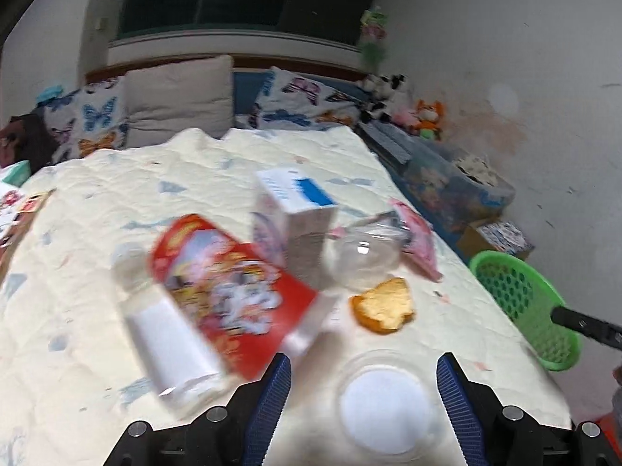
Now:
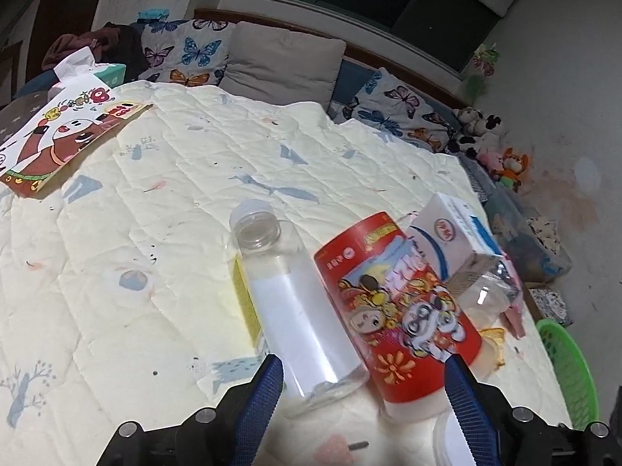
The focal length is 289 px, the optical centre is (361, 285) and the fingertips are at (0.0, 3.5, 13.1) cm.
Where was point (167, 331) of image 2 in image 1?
[86, 375]
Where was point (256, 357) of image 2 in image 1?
[149, 374]
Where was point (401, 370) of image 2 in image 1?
[234, 351]
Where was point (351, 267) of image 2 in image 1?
[166, 273]
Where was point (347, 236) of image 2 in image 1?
[160, 247]
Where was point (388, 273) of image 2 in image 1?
[191, 267]
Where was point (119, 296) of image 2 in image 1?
[51, 360]
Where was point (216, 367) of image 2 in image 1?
[122, 391]
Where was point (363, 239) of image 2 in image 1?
[167, 246]
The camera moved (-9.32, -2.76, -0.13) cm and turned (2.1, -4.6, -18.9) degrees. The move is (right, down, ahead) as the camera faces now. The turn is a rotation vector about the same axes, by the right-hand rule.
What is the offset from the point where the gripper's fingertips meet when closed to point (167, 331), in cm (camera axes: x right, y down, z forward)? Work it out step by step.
Match in image 1: (86, 375)
Lens distortion: too large to triangulate
Estimated depth ≈ 16.3 cm
Right of the camera ≈ -13.2 cm
Down from the camera ≈ 3.1 cm
From the fingertips = (right, down, depth) - fingertips = (-13.2, 3.1, 16.3) - (0.0, 3.5, 13.1) = (-13.2, -0.4, 3.2) cm
Would closing now pinch that exact spot? no
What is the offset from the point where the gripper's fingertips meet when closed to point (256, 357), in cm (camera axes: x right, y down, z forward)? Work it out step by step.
Match in image 1: (149, 374)
Lens distortion: too large to triangulate
Estimated depth ≈ 18.5 cm
Right of the camera ≈ -7.2 cm
Down from the camera ≈ 4.9 cm
From the fingertips = (right, down, depth) - fingertips = (-7.2, 4.9, 18.5) - (0.0, 3.5, 13.1) = (-7.2, 1.4, 5.4) cm
Would closing now pinch that exact spot? no
